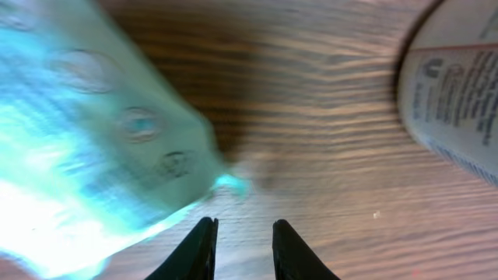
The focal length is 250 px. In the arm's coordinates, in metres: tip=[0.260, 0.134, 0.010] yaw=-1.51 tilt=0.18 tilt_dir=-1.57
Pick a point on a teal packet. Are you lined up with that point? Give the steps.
Teal packet: at (111, 163)
Where the gripper would land: (239, 200)
Offset right in the picture ≈ -0.040 m
Offset up in the picture ≈ 0.034 m
Picture right, in the arm's axes = (cos(yaw), sin(yaw)) = (cos(-1.51), sin(-1.51)) = (0.061, -0.998)
Picture up, in the arm's axes = (-sin(yaw), cos(yaw)) = (0.998, 0.061)
Move = offset right · picture right + offset up · picture up = -0.040 · (0.061, -0.998) + 0.034 · (0.998, 0.061) = (0.031, 0.042) m
Target = tip + move = (0.260, 0.134) + (0.031, 0.042) = (0.291, 0.176) m
Length of the move = √(0.031² + 0.042²) = 0.052 m
Lined up (within 0.02 m)? 0.052 ≥ 0.02, so no
